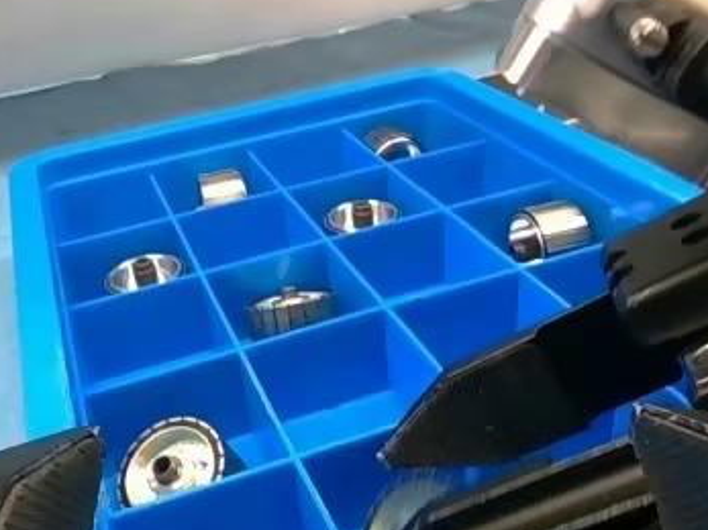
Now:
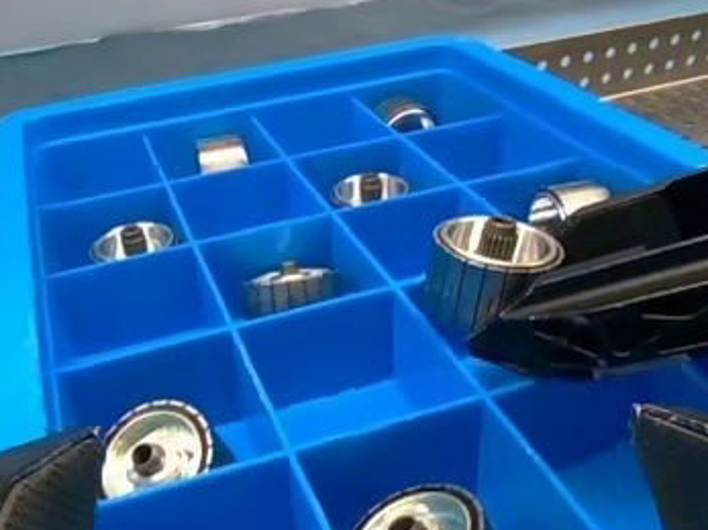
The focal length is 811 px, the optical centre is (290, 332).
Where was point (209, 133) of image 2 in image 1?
[209, 168]
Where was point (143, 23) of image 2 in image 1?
[141, 59]
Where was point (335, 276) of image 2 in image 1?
[332, 298]
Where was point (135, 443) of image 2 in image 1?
[155, 456]
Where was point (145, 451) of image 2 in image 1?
[164, 463]
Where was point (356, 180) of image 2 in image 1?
[347, 207]
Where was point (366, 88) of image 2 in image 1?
[353, 120]
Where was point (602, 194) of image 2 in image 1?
[575, 217]
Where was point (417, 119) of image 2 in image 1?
[404, 146]
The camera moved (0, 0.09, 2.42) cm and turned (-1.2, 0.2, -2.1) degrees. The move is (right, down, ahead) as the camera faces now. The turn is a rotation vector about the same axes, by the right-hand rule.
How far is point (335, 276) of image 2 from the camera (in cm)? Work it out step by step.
Match in image 1: (332, 298)
Lens distortion: small
With the camera's turn undone = (332, 298) rotated by (1.2, -0.2, 2.1) degrees = (331, 282)
Parallax in y = 282 − 276 = 6 px, too small to triangulate
Estimated depth ≈ 27.7 cm
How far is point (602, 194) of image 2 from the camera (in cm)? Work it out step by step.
Match in image 1: (575, 217)
Lens distortion: small
With the camera's turn undone = (575, 217) rotated by (1.2, -0.2, 2.1) degrees = (577, 210)
Parallax in x = 577 − 602 = -25 px
Pixels from centre = 577 − 290 = 287 px
Depth = (focal length × move right − pixels from centre × move ahead) ÷ parallax = (811 × 0 − 287 × 2.42) ÷ (-25) = (0 − 694.54) ÷ (-25) = -694.54 ÷ (-25) = 27.8 cm
